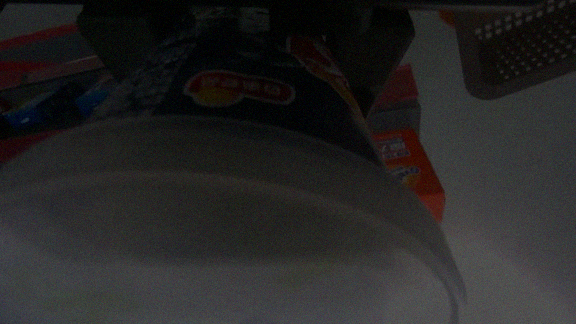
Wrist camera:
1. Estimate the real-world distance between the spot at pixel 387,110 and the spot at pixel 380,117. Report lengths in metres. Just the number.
0.01
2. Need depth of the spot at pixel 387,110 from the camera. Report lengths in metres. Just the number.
0.28
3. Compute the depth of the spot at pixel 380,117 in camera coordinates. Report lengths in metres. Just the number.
0.29
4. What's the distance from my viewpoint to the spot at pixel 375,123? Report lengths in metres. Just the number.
0.29
